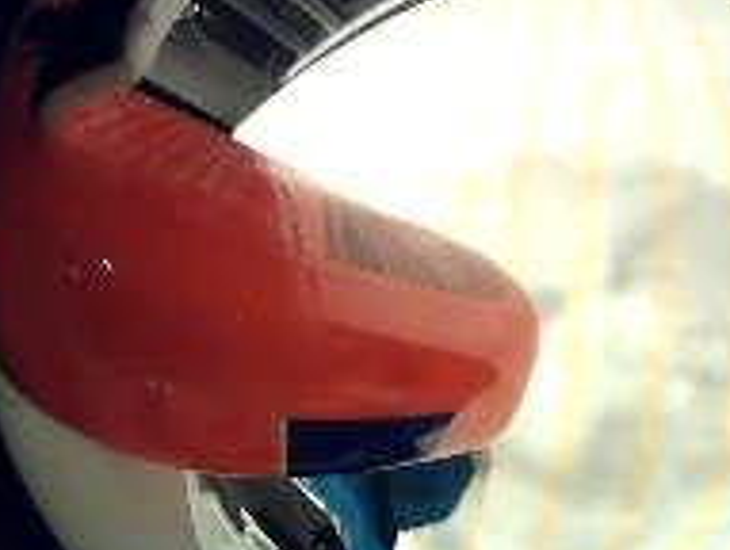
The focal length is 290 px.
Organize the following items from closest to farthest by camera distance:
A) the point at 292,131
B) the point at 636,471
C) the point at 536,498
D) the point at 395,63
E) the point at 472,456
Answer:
the point at 636,471 → the point at 536,498 → the point at 472,456 → the point at 395,63 → the point at 292,131

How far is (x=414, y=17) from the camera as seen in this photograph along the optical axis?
1.522ft

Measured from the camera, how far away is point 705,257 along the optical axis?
112 millimetres

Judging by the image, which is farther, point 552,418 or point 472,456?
point 472,456

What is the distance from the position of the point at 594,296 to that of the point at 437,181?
0.695 feet

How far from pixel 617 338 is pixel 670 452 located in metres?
0.11

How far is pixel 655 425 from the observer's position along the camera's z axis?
0.13 m

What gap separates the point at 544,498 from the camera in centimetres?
18.0

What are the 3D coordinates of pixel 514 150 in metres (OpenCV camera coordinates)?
(0.145, -0.129, 0.251)

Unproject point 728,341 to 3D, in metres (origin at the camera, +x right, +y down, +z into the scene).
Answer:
(0.244, 0.062, 0.092)

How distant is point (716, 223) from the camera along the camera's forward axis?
0.342 feet

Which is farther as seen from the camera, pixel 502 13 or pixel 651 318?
pixel 502 13

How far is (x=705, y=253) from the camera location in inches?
4.39

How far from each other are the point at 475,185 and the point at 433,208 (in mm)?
55

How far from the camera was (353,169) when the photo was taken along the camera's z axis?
1.431ft

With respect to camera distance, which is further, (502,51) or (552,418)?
(502,51)

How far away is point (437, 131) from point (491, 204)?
13.7cm

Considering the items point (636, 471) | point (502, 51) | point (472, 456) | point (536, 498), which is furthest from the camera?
point (502, 51)

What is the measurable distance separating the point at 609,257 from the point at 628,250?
0.057ft

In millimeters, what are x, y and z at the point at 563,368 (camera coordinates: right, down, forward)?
(150, 81, 188)

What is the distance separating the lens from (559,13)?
0.23 metres

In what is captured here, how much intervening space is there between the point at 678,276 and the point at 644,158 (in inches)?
4.44

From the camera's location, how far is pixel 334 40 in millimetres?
1620
